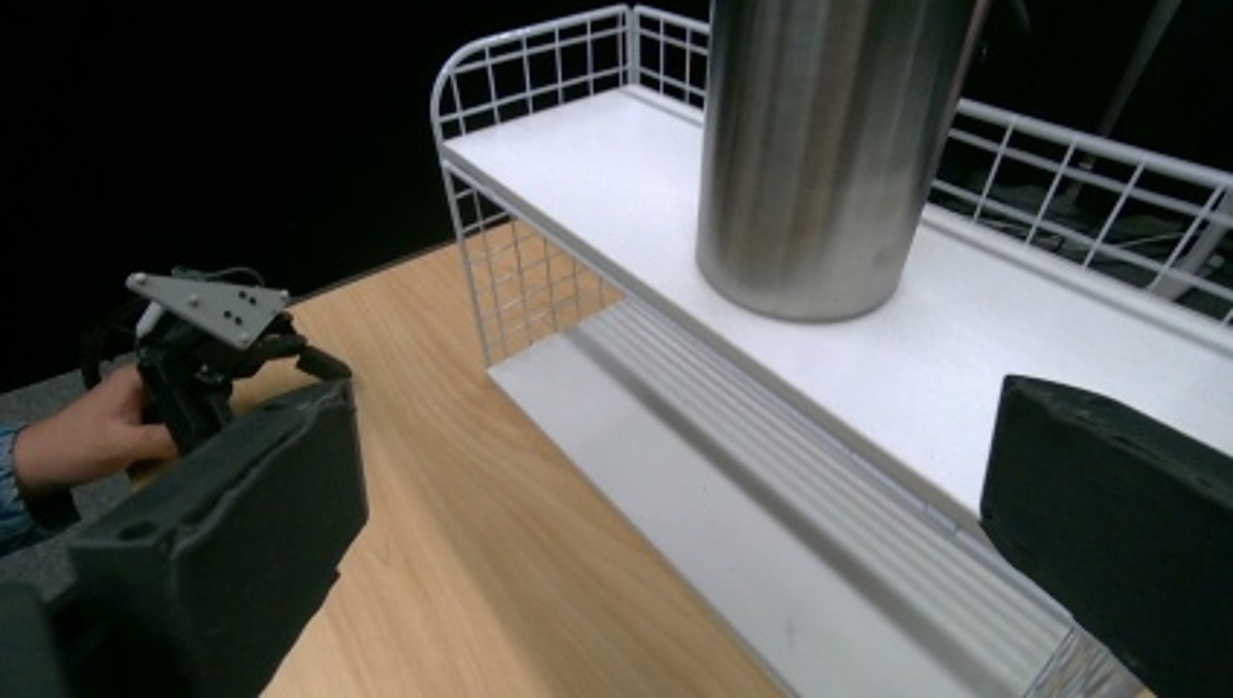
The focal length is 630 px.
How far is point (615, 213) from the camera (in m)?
0.310
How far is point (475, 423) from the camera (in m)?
0.483
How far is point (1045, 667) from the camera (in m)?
0.316
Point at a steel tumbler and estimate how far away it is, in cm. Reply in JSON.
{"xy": [833, 71], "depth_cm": 18.9}
